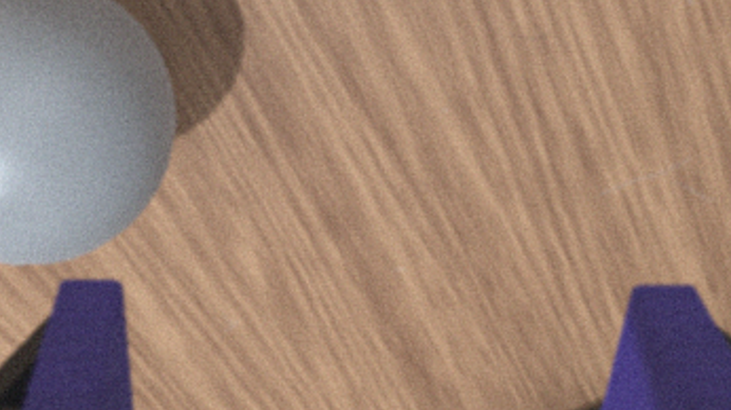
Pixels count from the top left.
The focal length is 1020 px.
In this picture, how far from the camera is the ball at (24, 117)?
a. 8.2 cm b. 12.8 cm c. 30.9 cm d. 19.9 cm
d.
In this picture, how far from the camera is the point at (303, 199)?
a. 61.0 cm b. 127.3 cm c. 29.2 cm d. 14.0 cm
c.
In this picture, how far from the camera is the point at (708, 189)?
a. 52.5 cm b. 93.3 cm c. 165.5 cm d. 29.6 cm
d.
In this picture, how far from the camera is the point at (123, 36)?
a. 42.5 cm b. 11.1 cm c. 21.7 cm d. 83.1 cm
c.
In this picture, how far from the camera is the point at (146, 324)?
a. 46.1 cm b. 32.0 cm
b.
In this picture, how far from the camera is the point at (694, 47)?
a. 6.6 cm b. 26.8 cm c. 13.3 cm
b.
